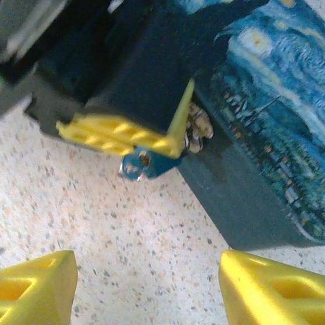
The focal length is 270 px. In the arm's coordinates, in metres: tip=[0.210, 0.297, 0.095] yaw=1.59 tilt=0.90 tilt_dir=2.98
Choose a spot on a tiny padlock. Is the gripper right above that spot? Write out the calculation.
Tiny padlock: at (143, 164)
Spot straight below the gripper: (117, 272)
Offset right in the image ≈ 0.003 m
Offset up in the image ≈ 0.049 m
Image right, in the arm's axes = (cos(yaw), sin(yaw)) = (cos(1.59), sin(1.59)) = (-0.019, 1.000)
Image up, in the arm's axes = (-sin(yaw), cos(yaw)) = (-1.000, -0.019)
Move = offset right * image right + offset up * image up = 0.003 * (-0.019, 1.000) + 0.049 * (-1.000, -0.019) = (-0.049, 0.002) m
Target = tip + move = (0.210, 0.297) + (-0.049, 0.002) = (0.161, 0.299) m
Distance to move = sqrt((-0.049)^2 + 0.002^2) = 0.049 m
Lined up (within 0.02 m)? 0.049 >= 0.02, so no
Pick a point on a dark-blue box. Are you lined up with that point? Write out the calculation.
Dark-blue box: at (292, 135)
Spot straight below the gripper: (117, 272)
Offset right in the image ≈ 0.081 m
Offset up in the image ≈ 0.065 m
Image right, in the arm's axes = (cos(yaw), sin(yaw)) = (cos(1.59), sin(1.59)) = (-0.019, 1.000)
Image up, in the arm's axes = (-sin(yaw), cos(yaw)) = (-1.000, -0.019)
Move = offset right * image right + offset up * image up = 0.081 * (-0.019, 1.000) + 0.065 * (-1.000, -0.019) = (-0.067, 0.080) m
Target = tip + move = (0.210, 0.297) + (-0.067, 0.080) = (0.143, 0.377) m
Distance to move = sqrt((-0.067)^2 + 0.080^2) = 0.104 m
Lined up (within 0.02 m)? 0.104 >= 0.02, so no
